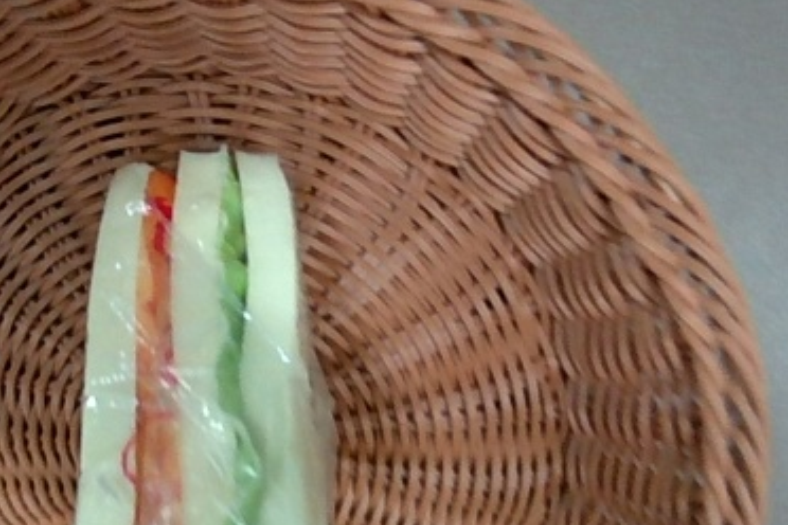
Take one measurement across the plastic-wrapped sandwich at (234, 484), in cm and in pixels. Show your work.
Real span ~ 5.4 cm
Edges: (81, 477), (328, 489)
Span in pixels = sqrt((328 - 81)**2 + (489 - 477)**2) = 247 px
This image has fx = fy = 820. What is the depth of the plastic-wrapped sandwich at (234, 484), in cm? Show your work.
Distance from the camera = focal length * real span / span in pixels = 820 * 5.4 / 247 = 17.9 cm
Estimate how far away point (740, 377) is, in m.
0.189
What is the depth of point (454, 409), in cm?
24.1
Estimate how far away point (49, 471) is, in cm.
26.0
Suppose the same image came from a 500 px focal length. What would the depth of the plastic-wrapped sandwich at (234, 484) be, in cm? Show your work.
Distance from the camera = focal length * real span / span in pixels = 500 * 5.4 / 247 = 10.9 cm
